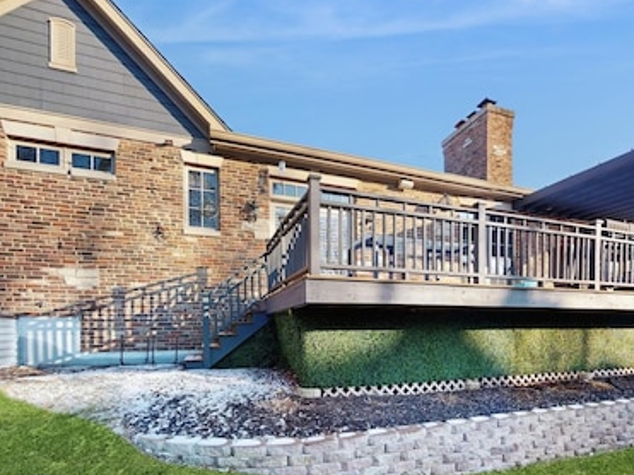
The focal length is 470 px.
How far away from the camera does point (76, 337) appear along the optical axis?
820cm

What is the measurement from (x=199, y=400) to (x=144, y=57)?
6933 millimetres

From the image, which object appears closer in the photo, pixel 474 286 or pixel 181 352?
pixel 474 286

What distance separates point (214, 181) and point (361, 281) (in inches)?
217

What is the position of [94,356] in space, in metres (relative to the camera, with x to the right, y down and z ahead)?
(-3.86, 2.06, 8.22)

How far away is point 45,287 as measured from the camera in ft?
26.7

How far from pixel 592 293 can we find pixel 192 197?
7.19 m

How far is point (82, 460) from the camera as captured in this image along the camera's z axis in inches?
153

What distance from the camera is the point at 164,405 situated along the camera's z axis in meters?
5.13

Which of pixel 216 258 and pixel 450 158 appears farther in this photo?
pixel 450 158

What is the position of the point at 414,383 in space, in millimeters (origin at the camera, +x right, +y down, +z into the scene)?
(1224, 1842, 6003)

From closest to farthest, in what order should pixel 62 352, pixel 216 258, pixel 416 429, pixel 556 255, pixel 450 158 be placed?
pixel 416 429, pixel 556 255, pixel 62 352, pixel 216 258, pixel 450 158

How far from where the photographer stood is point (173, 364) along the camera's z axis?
801 cm

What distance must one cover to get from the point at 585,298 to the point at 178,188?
725cm

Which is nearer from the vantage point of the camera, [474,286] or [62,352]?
[474,286]

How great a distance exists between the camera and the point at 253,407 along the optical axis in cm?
509

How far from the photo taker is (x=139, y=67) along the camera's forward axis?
9308mm

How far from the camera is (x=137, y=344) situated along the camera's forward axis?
8673 mm

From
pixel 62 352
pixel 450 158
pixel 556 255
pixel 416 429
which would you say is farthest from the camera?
pixel 450 158

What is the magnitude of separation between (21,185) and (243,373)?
5.08m

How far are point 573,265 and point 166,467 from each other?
5.82 metres

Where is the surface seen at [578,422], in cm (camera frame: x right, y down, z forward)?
(267, 190, 489)

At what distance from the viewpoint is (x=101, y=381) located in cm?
632
